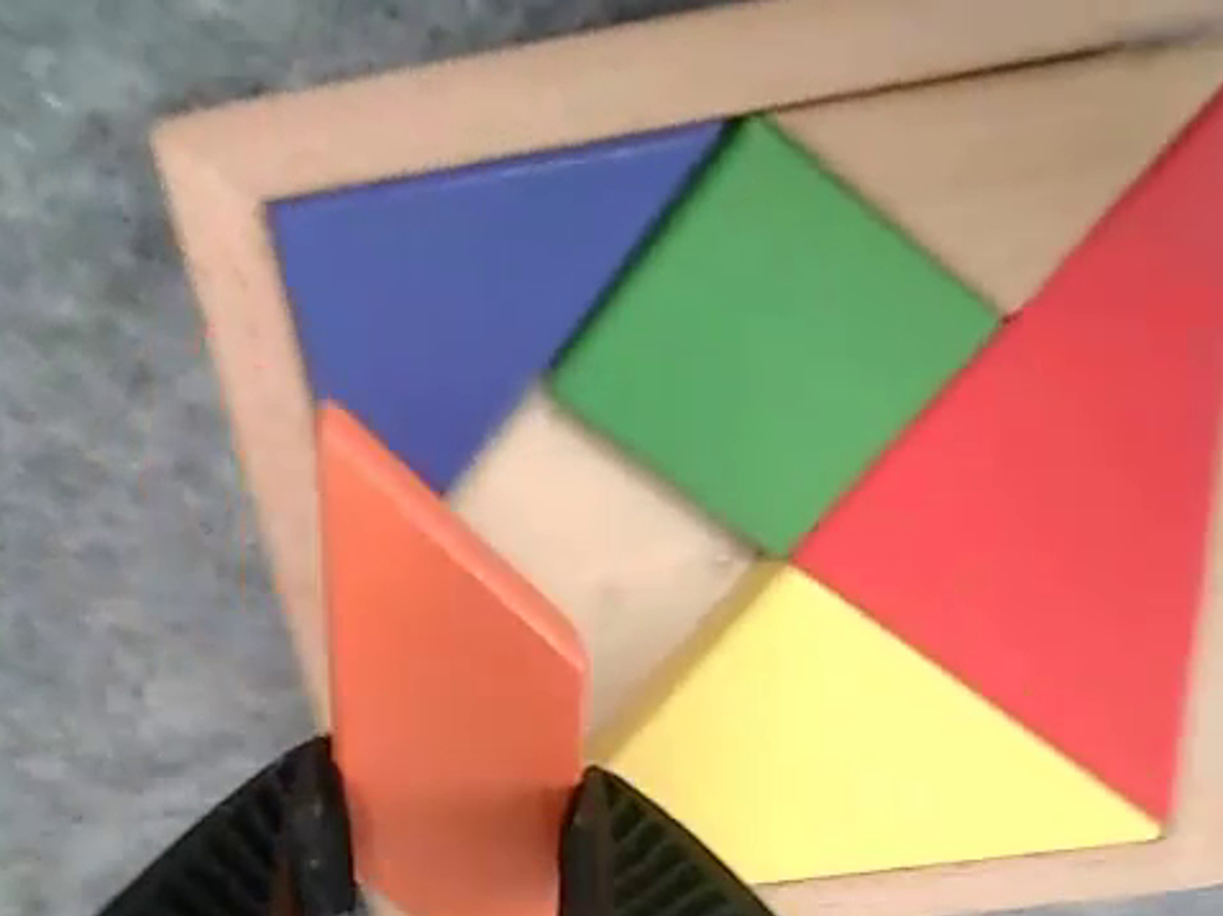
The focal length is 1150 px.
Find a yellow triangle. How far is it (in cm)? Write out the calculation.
Pixel: (802, 740)
Edge pixels: (816, 877), (956, 681)
Span in the image = sqrt((956 - 816)**2 + (877 - 681)**2) = 241 px
Actual span ~ 3.6 cm
Depth = focal length * actual span / span in the image = 1150 * 3.6 / 241 = 17.2 cm
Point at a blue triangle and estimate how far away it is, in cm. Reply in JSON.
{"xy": [436, 287], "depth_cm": 13.4}
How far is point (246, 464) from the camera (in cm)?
14.3
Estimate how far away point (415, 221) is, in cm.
13.0
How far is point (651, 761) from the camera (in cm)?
16.2
